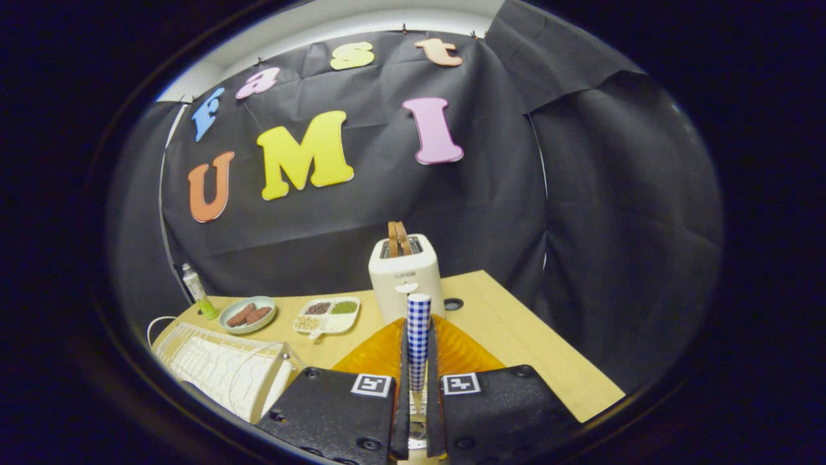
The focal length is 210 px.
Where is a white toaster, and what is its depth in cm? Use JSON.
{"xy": [404, 277], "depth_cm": 34.6}
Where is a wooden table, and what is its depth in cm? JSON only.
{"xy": [529, 349], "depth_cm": 29.2}
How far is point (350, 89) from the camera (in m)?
0.553
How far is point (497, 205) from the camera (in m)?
0.713
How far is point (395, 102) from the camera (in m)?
0.595
